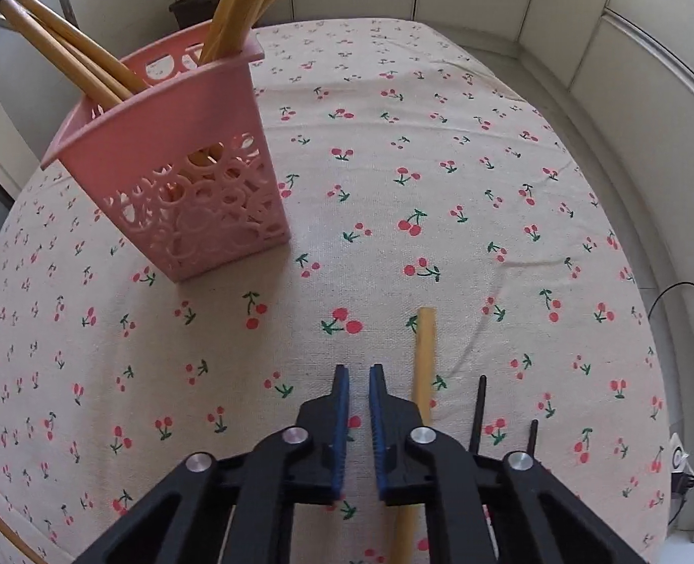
**Camera distance of the spot at (x=226, y=176)?
1) 10.5 cm
2) 21.9 cm**
1) 10.5 cm

**Can you see whether the spot at (x=335, y=454) or the spot at (x=400, y=34) is farther from the camera?
1) the spot at (x=335, y=454)
2) the spot at (x=400, y=34)**
2) the spot at (x=400, y=34)

**what's the real distance the spot at (x=226, y=176) to the spot at (x=335, y=454)
1) 14.6 cm
2) 10.0 cm**
2) 10.0 cm

**Is the spot at (x=263, y=137) more in the foreground than the spot at (x=542, y=269)?
1) No
2) Yes**
2) Yes

